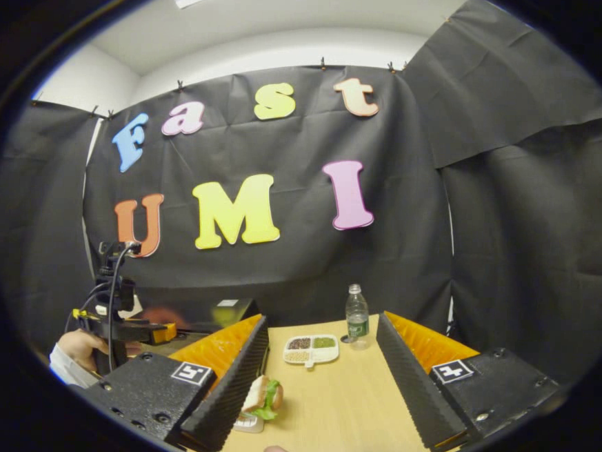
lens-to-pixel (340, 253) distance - 84.6 cm
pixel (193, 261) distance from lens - 83.8 cm
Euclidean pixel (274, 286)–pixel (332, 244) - 29.3 cm
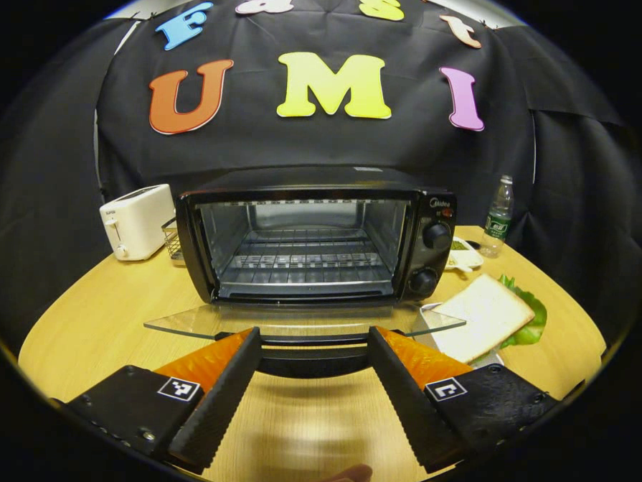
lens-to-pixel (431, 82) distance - 49.6 cm
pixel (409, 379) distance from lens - 7.8 cm
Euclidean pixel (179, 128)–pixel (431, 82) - 79.8 cm
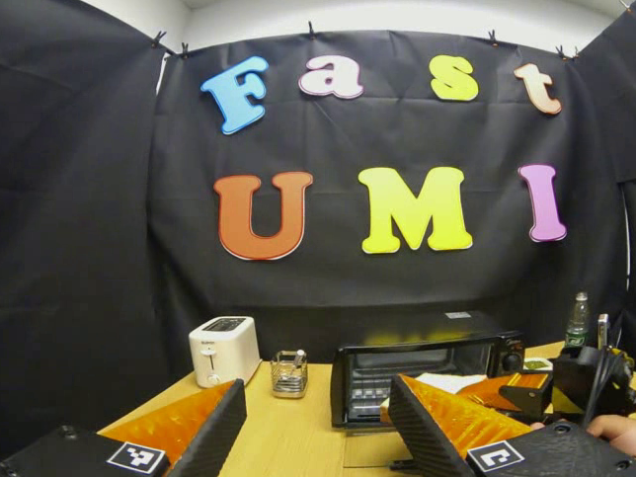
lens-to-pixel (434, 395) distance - 11.2 cm
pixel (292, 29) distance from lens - 105.8 cm
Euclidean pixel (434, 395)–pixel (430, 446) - 3.4 cm
